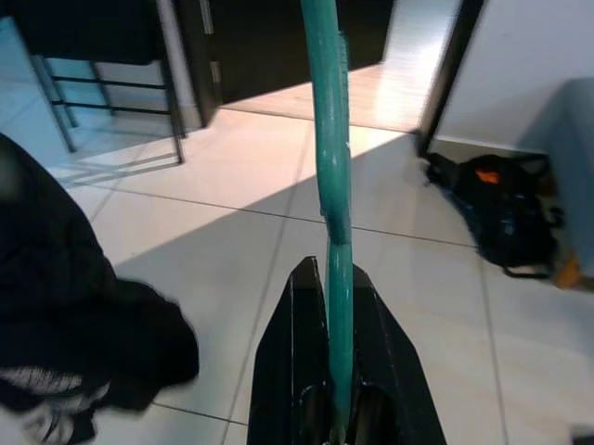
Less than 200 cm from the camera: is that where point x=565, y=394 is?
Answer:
yep
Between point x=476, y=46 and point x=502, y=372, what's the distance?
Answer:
77.4 cm
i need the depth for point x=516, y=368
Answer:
83.0 cm
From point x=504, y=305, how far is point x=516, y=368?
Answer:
15.0 cm
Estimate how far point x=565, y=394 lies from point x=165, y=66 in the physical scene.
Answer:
125.6 cm
